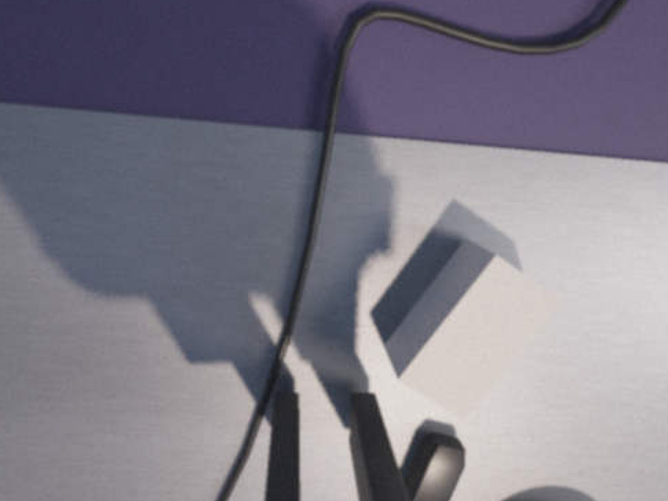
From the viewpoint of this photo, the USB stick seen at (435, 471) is 16.3 cm away.
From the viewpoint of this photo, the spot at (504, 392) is 17.0 cm away.
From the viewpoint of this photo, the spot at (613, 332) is 16.7 cm away.
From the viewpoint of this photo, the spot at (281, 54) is 13.6 cm away.
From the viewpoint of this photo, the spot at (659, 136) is 15.3 cm away.
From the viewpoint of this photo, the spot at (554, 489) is 18.2 cm away.
